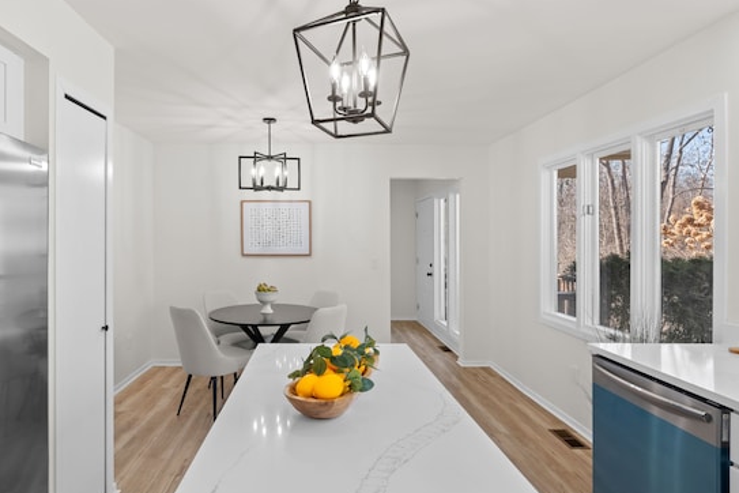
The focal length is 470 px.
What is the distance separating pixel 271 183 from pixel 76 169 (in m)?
2.78

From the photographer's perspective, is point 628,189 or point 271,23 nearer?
point 271,23

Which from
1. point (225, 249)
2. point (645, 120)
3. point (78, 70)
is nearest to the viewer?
point (78, 70)

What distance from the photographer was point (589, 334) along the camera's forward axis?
3371 millimetres

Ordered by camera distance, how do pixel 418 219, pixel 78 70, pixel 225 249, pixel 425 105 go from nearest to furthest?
pixel 78 70
pixel 425 105
pixel 225 249
pixel 418 219

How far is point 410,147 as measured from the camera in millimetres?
5145

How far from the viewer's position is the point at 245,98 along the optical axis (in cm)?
350

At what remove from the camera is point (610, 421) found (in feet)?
6.66

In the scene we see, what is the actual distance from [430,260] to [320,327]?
396 cm

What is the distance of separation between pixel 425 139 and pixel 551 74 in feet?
6.27

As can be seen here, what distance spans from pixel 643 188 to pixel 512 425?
1.87 meters

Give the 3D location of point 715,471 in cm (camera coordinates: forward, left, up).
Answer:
(151, -109, -71)

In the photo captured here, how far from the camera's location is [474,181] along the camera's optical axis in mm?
5176

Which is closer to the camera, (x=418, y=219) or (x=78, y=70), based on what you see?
(x=78, y=70)

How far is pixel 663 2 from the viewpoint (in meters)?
2.19

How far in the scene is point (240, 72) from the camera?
299cm

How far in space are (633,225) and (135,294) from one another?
14.0ft

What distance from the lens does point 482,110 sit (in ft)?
12.8

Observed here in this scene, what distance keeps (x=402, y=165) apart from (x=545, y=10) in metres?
2.93

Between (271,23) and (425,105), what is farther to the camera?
(425,105)

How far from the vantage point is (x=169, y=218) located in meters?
4.98

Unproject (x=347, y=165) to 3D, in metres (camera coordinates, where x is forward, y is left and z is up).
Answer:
(5.09, 0.23, 0.86)

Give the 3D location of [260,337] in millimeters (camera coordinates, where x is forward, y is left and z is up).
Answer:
(3748, 871, -724)
